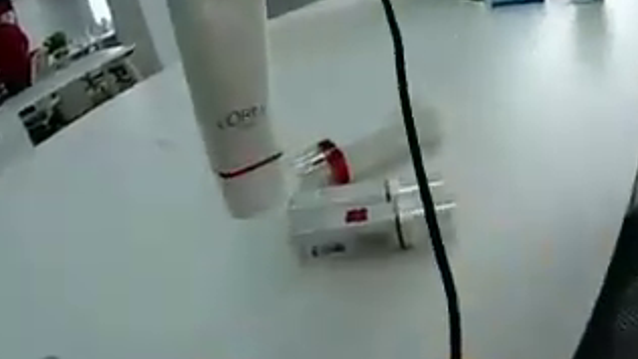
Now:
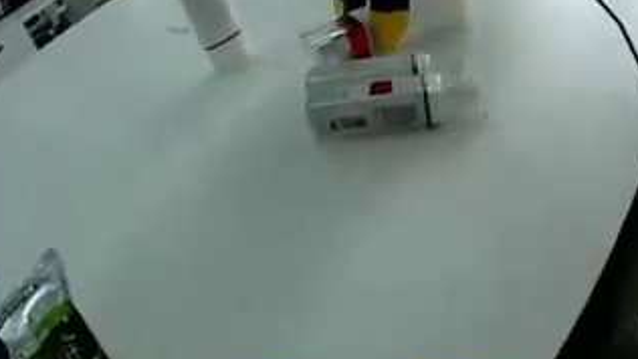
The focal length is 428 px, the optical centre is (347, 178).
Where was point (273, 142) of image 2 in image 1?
[259, 266]
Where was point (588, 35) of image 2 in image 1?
[559, 133]
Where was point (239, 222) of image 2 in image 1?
[229, 343]
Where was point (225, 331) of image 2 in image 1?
out of view
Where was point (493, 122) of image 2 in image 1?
[462, 241]
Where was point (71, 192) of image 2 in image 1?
[70, 302]
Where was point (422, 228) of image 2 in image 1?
[396, 348]
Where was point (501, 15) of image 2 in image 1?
[472, 128]
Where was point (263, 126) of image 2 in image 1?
[250, 249]
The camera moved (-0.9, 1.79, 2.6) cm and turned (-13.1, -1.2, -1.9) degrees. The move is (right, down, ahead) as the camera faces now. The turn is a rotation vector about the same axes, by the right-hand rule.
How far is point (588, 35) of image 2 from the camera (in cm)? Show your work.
In image 1: (559, 133)
Lens distortion: too large to triangulate
Estimated depth: about 33.0 cm
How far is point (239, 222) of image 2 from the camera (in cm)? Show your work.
In image 1: (229, 343)
Lens distortion: too large to triangulate
Estimated depth: about 26.2 cm
